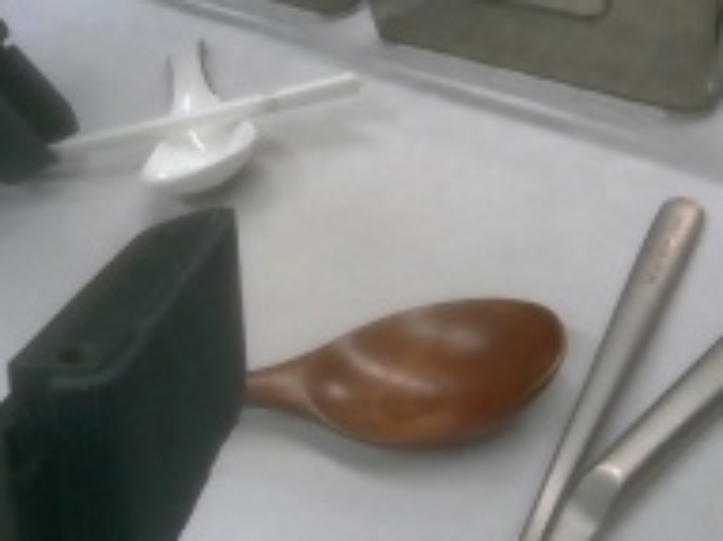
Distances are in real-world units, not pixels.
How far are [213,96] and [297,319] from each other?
0.122m

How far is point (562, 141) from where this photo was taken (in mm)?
273

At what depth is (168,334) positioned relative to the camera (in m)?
0.077

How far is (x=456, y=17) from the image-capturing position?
0.306 meters

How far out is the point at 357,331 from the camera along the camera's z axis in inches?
8.45

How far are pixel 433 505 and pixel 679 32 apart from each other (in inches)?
6.32

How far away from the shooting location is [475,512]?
0.622 ft

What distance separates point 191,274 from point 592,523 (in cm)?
12.8

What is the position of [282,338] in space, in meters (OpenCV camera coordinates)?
(-0.022, 0.019, 0.242)

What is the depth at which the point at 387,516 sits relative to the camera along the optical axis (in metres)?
0.195

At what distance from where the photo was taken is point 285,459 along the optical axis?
213 millimetres

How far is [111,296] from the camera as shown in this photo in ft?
0.258

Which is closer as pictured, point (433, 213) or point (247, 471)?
point (247, 471)

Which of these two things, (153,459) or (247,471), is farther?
(247,471)

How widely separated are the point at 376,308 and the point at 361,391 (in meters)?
0.043

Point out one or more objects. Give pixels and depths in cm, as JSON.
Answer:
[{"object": "wooden spoon", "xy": [422, 372], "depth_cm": 19.9}, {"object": "fork", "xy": [656, 433], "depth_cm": 18.6}, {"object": "metal spoon", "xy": [618, 319], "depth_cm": 21.3}]

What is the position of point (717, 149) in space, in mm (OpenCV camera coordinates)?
(114, -39, 252)
